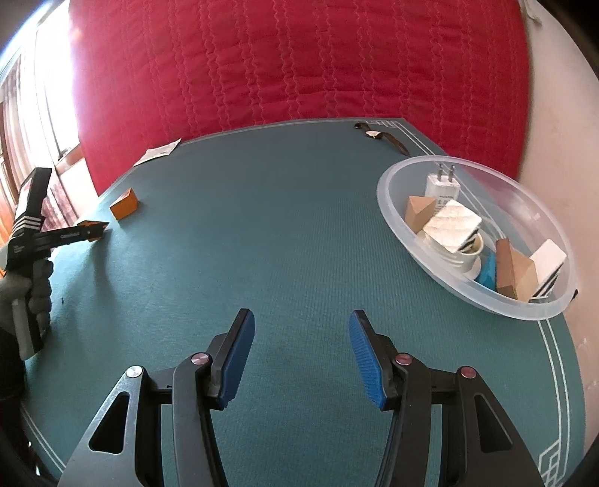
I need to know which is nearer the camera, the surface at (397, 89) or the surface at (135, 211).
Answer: the surface at (135, 211)
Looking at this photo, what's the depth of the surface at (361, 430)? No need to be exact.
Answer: approximately 9 centimeters
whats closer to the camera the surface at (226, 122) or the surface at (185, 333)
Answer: the surface at (185, 333)
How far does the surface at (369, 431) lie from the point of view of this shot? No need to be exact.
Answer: approximately 9 centimeters
